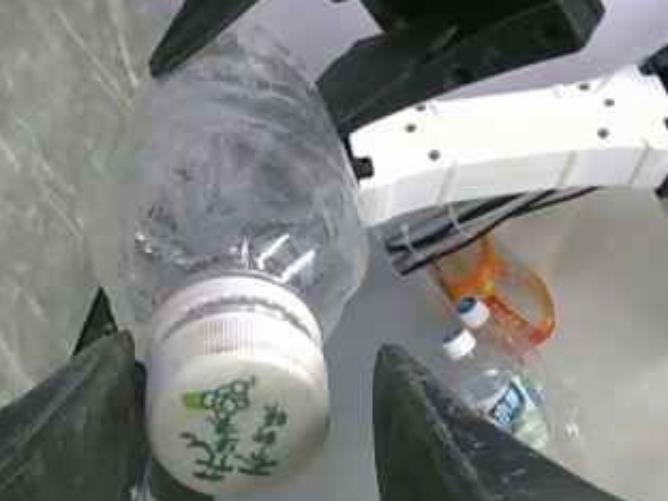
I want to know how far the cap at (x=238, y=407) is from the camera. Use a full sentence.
Looking through the camera, the cap at (x=238, y=407) is about 13.1 cm away.
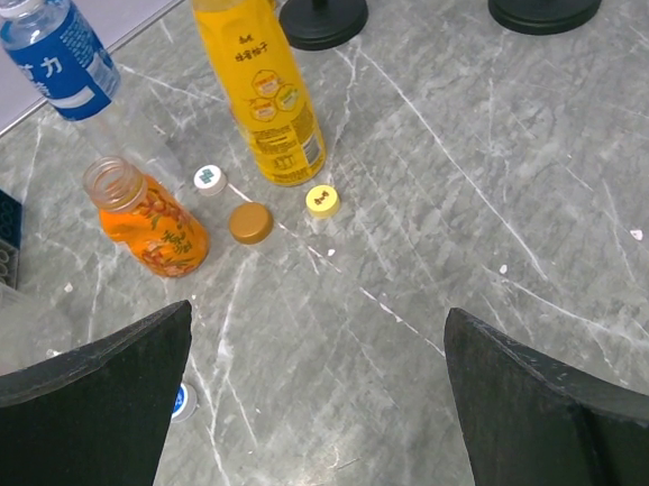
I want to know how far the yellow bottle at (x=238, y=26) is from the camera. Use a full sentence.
Looking through the camera, the yellow bottle at (x=238, y=26) is about 28.9 cm away.
